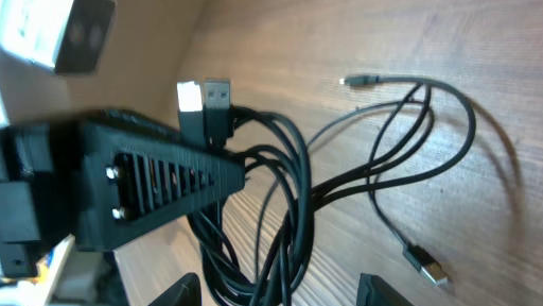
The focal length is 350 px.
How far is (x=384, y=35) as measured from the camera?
1.050 ft

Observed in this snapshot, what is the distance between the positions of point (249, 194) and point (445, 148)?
0.23 m

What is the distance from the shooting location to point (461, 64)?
0.814 feet

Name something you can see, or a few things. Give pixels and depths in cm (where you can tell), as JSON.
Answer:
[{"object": "coil", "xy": [267, 252]}, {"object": "plugs", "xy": [207, 99], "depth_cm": 16.9}]

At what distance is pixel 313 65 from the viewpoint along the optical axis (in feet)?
1.29

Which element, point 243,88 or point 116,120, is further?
point 243,88

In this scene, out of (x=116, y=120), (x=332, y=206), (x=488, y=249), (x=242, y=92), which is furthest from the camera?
(x=242, y=92)

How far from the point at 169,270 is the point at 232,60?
345 millimetres

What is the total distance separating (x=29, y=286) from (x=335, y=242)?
6.760ft

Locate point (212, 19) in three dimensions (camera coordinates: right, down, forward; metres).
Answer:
(-0.120, -0.273, 0.719)

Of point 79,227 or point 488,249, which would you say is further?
point 488,249

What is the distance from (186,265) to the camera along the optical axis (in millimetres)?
477

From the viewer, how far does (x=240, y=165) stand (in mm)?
177

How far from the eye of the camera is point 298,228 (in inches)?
5.53

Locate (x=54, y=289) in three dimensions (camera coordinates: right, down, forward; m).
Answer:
(-1.173, 0.739, 1.868)

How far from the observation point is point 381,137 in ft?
0.93

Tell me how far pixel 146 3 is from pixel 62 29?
65.2cm

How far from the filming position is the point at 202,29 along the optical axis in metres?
0.75
